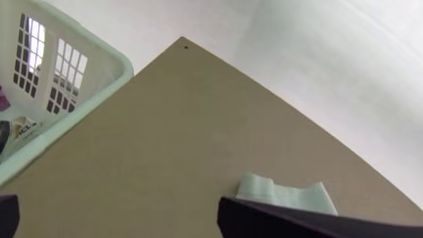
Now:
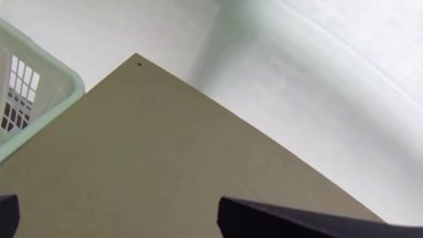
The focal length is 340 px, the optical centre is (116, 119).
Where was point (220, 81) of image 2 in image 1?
[265, 66]
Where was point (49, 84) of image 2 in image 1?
[97, 66]
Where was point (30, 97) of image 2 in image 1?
[78, 80]
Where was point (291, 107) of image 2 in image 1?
[333, 93]
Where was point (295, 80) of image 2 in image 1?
[337, 65]
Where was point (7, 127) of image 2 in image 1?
[53, 110]
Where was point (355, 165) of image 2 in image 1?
[394, 153]
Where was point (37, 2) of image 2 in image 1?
out of view
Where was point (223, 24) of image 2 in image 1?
[266, 8]
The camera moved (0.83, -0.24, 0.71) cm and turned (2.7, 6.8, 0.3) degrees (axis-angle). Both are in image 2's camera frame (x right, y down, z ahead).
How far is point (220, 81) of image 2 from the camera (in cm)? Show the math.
Match in image 1: (265, 66)
Lens distortion: too large to triangulate
Depth by eye ~ 64.0 cm
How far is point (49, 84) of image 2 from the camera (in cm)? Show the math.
Match in image 1: (97, 66)
Lens distortion: small
Without the rotation = (97, 66) rotated by (-2.7, -6.8, -0.3) degrees = (56, 82)
Shift in x = 56 - 49 = 7 px, too small to triangulate
Depth by eye ~ 59.6 cm
